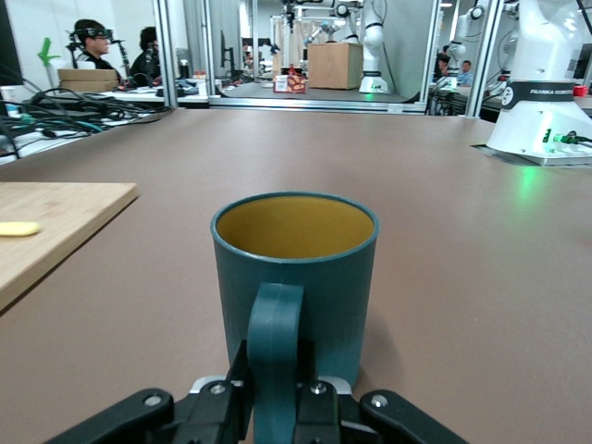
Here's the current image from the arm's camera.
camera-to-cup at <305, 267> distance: 14.2 centimeters
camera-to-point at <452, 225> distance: 41.5 centimeters
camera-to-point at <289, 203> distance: 20.6 centimeters
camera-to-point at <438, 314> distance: 26.2 centimeters
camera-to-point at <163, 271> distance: 30.7 centimeters
